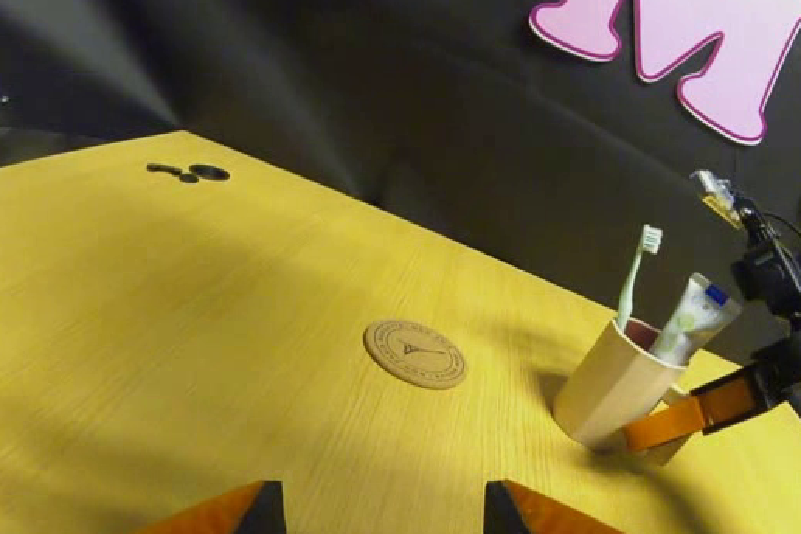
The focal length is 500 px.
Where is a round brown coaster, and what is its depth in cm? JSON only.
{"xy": [413, 350], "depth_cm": 40.1}
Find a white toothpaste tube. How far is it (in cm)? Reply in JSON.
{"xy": [702, 315], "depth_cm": 31.1}
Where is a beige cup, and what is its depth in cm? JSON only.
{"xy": [620, 385], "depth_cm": 33.4}
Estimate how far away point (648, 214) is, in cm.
61.0
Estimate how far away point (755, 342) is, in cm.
67.9
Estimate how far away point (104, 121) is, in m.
0.624
